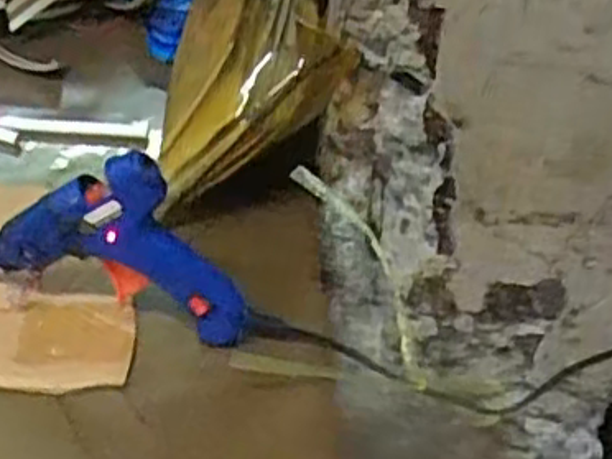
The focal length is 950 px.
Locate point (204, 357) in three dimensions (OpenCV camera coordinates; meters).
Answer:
(-0.051, 0.064, 0.480)

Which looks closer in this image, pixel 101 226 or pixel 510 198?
pixel 101 226

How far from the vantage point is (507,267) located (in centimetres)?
56.6

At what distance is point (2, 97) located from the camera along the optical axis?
0.728m

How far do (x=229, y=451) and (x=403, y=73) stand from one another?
0.703 feet

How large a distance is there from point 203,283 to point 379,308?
19.0 centimetres

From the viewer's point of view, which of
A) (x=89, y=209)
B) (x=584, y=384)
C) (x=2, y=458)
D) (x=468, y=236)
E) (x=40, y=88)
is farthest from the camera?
(x=40, y=88)

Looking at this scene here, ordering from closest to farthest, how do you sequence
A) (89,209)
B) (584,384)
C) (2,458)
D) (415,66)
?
1. (2,458)
2. (89,209)
3. (415,66)
4. (584,384)

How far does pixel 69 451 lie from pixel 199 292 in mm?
99

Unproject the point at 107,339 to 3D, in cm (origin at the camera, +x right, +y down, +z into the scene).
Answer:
(-10.0, 5.6, 47.7)

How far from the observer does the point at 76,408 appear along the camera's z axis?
1.458 feet

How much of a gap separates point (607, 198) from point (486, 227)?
2.64 inches

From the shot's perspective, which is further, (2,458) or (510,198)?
(510,198)

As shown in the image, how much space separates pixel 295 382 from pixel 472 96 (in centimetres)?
17.4

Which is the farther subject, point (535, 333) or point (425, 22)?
point (535, 333)

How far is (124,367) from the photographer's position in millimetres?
462

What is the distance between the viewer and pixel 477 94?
0.499m

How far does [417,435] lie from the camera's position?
0.651 m

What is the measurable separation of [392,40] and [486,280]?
6.35 inches

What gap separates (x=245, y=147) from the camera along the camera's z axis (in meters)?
0.540

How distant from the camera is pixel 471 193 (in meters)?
0.538

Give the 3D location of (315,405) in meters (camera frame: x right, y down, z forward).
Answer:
(0.004, 0.082, 0.454)

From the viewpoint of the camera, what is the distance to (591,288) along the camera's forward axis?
575 mm
